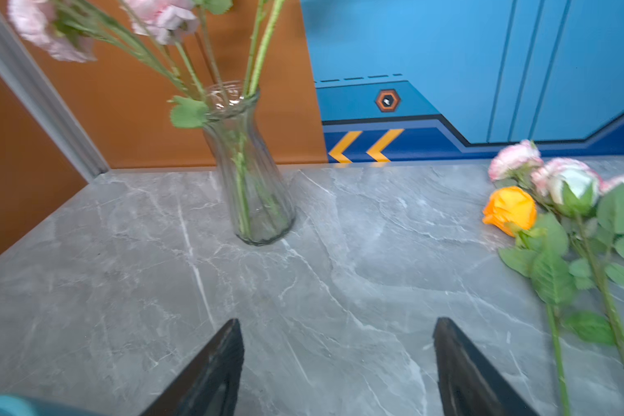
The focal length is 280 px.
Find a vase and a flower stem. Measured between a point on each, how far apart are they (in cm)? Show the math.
Vase: at (258, 197), depth ~ 40.2 cm
Flower stem: at (549, 307), depth ~ 30.1 cm
Offset across the image ~ 36.1 cm
Depth offset = 40.2 - 30.1 = 10.1 cm
Distance = sqrt(offset across the image**2 + depth offset**2) = sqrt(36.1**2 + 10.1**2) = 37.5 cm
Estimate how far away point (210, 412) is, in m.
0.08
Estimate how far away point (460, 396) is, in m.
0.08
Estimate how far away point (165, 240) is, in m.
0.47
